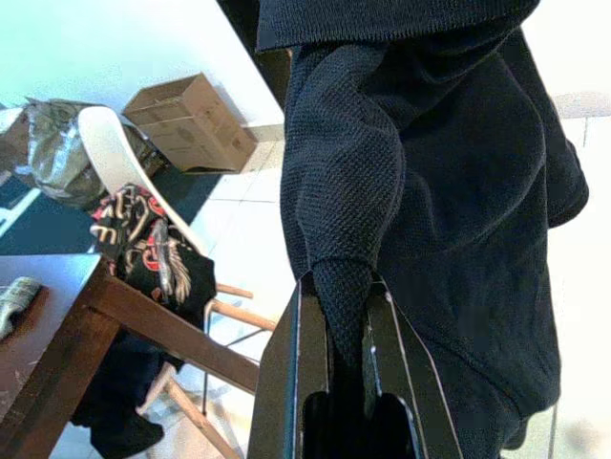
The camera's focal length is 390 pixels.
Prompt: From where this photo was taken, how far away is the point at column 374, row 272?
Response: roughly 0.087 m

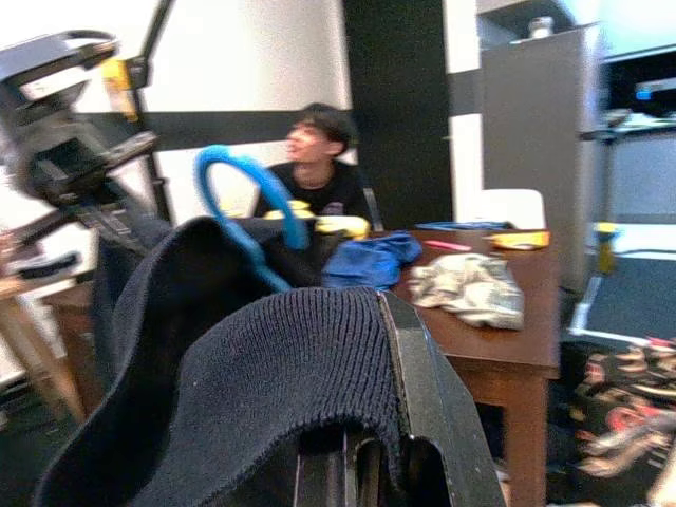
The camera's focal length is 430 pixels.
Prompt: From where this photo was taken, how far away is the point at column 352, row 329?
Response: roughly 0.080 m

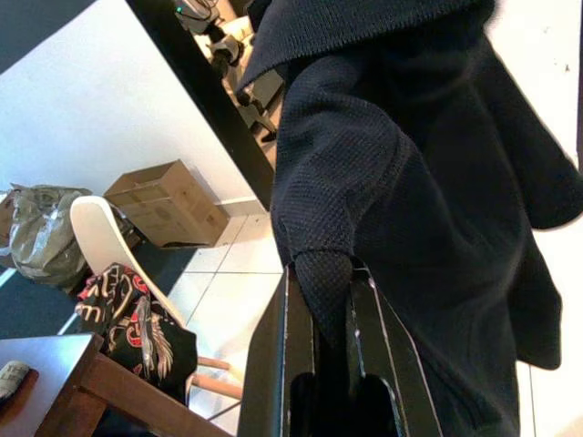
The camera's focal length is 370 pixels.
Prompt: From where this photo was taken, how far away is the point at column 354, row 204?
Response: roughly 0.085 m

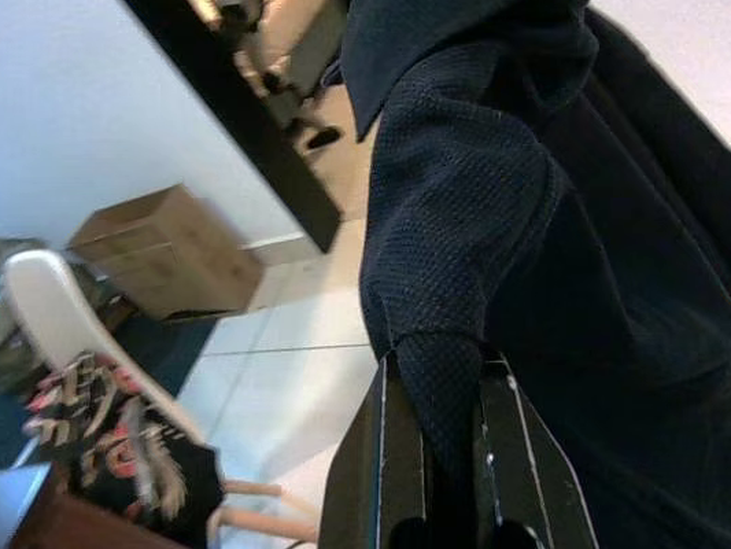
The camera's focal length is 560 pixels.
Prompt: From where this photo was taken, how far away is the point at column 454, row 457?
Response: roughly 0.075 m

